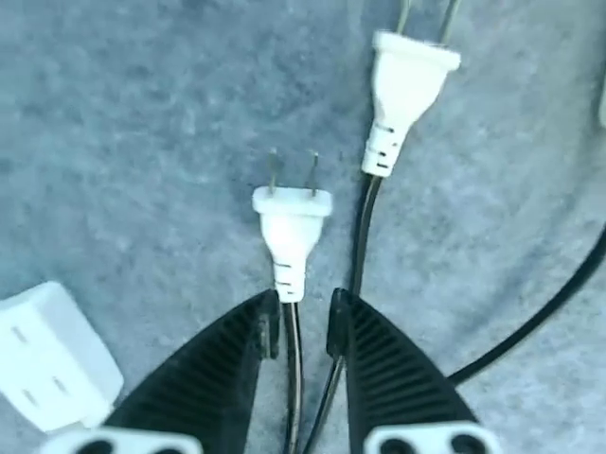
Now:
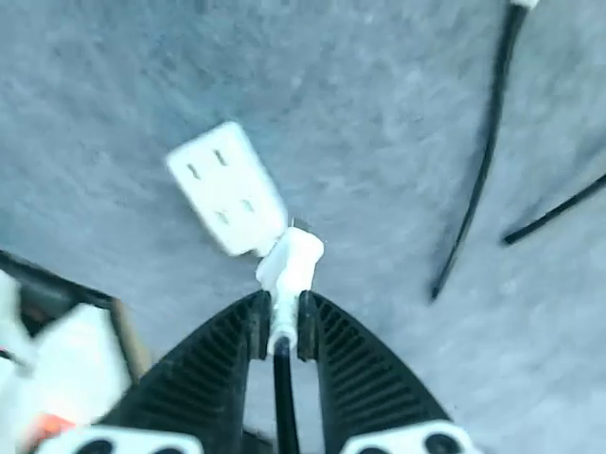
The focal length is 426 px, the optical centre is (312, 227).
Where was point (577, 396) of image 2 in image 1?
out of view
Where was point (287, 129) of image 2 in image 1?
[117, 290]
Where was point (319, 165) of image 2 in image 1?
[158, 329]
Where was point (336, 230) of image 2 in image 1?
hidden
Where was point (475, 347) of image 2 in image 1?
out of view
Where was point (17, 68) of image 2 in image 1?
out of view
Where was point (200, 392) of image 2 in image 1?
on the gripper
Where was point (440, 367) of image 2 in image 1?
out of view
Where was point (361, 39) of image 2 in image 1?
[193, 201]
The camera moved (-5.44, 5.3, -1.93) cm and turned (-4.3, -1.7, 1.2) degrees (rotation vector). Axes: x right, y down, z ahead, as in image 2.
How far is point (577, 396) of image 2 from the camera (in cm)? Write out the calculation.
In image 1: out of view, so can't triangulate
Estimated depth ≈ 22.5 cm
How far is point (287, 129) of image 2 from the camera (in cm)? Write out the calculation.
In image 1: (117, 290)
Lens distortion: small
Without the rotation = (117, 290) rotated by (4.3, 1.7, -1.2) degrees = (135, 261)
Disparity in x = 135 - 287 = -152 px
Pixels from centre = 135 - 312 = -177 px
Depth = (focal length × move right - pixels from centre × move ahead) / disparity = (426 × (-5.44) - (-177) × (-1.93)) / (-152) = (-2317.44 - 341.61) / (-152) = -2659.05 / (-152) = 17.5 cm
